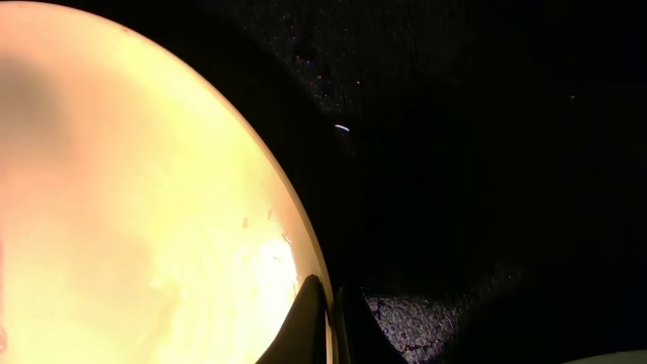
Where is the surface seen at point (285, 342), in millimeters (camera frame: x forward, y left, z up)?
(59, 6, -29)

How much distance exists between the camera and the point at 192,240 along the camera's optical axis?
0.344ft

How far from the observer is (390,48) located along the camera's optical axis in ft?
0.284

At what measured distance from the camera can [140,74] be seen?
0.318 ft

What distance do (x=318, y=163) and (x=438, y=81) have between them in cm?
3.9

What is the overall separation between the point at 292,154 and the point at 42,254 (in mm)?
103

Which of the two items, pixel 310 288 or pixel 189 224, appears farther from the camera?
pixel 189 224

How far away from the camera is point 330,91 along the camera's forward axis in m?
0.092

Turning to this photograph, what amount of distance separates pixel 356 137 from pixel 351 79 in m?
0.016

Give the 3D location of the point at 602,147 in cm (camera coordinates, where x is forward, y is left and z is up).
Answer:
(8.0, -7.0, 0.8)

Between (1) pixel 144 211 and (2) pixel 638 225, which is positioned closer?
(2) pixel 638 225

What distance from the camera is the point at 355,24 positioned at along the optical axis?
0.088 meters

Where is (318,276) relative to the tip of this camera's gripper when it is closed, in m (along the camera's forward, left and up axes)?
(-0.003, 0.000, 0.008)

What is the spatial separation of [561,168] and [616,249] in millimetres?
25

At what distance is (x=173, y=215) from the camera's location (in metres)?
0.105

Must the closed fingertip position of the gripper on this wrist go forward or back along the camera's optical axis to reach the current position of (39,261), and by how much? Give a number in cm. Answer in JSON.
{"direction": "forward", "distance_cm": 2.5}

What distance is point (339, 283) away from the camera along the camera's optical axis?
0.326 ft

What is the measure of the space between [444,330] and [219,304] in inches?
2.77

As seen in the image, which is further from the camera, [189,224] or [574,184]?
[189,224]

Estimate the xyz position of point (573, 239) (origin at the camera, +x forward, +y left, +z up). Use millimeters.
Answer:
(85, -66, -15)

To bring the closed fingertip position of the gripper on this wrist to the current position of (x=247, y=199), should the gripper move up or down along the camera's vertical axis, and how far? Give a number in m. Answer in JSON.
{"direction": "up", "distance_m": 0.029}

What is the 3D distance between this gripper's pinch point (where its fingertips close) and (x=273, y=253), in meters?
0.020

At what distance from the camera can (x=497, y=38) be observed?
0.081 metres

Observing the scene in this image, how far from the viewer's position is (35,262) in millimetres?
120
